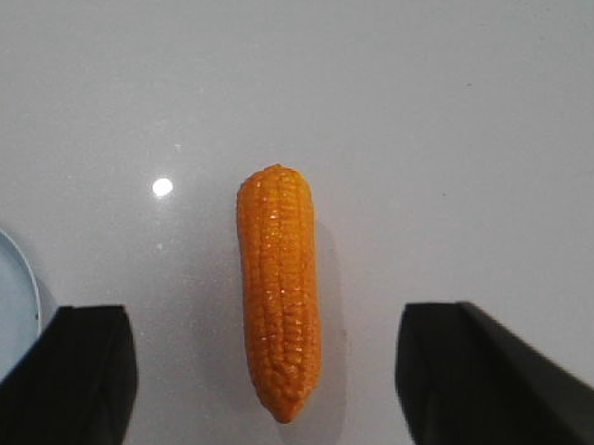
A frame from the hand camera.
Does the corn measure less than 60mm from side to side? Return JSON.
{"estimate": true}

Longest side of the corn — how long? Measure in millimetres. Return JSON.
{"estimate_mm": 135}

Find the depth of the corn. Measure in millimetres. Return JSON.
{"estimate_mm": 334}

